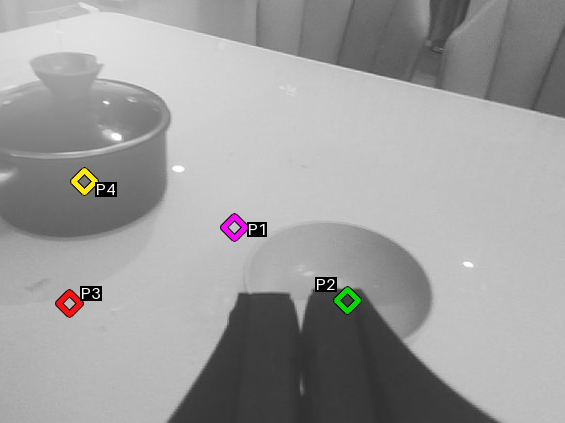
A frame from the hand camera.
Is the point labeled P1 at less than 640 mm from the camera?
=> yes
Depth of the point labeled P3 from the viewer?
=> 388 mm
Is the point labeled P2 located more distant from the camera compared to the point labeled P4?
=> no
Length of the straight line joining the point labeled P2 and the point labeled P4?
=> 356 mm
